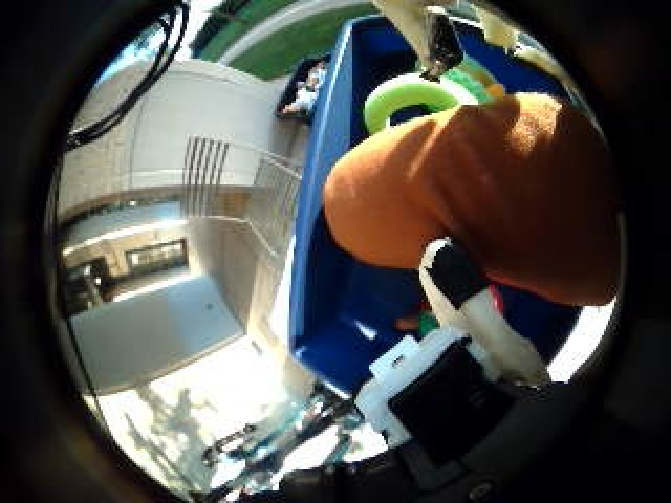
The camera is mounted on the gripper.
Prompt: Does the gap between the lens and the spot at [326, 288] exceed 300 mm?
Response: no

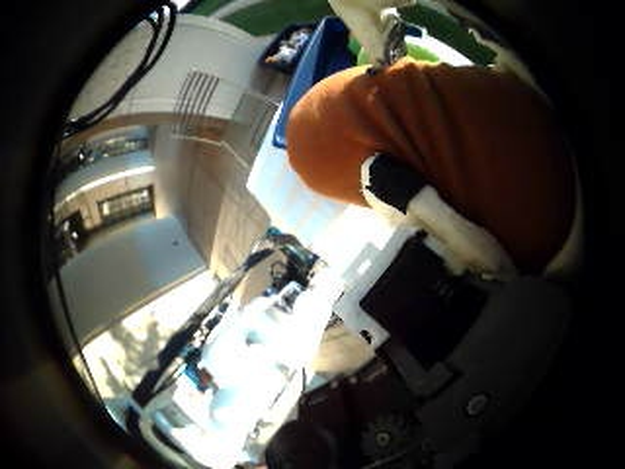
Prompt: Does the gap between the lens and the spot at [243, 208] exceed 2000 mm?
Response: no

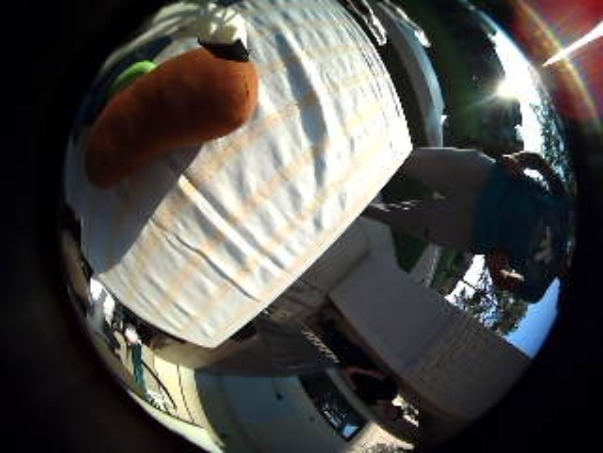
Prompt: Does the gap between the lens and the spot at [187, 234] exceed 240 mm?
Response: no

